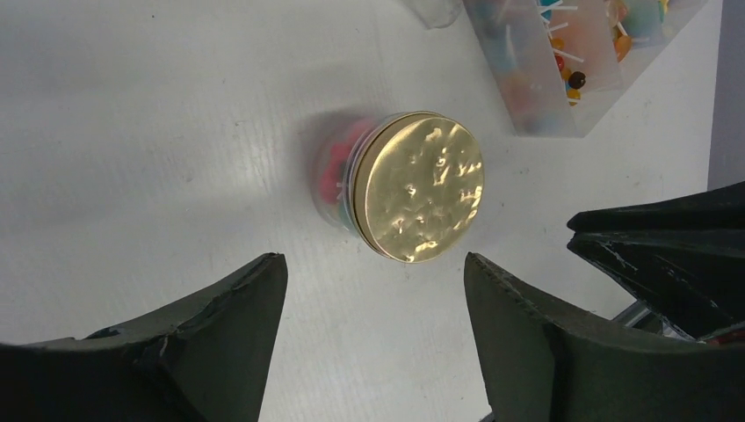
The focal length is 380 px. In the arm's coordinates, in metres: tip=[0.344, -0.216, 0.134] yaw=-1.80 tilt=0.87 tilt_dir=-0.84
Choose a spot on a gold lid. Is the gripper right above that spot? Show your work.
Gold lid: pixel (420, 169)
Going straight down, the gripper lands at: (276, 215)
Gap right in the image ≈ 0.056 m
Gap up in the image ≈ 0.032 m
Image right, in the arm's axes = (cos(yaw), sin(yaw)) = (cos(-1.80), sin(-1.80)) = (-0.227, -0.974)
Image up, in the arm's axes = (-sin(yaw), cos(yaw)) = (0.974, -0.227)
Move = gap right × image right + gap up × image up = 0.056 × (-0.227, -0.974) + 0.032 × (0.974, -0.227) = (0.018, -0.062) m
Goal = tip + move = (0.344, -0.216) + (0.018, -0.062) = (0.362, -0.278) m
Distance to move = √(0.018² + (-0.062)²) = 0.065 m
Lined up (within 0.02 m)? 0.065 ≥ 0.02, so no
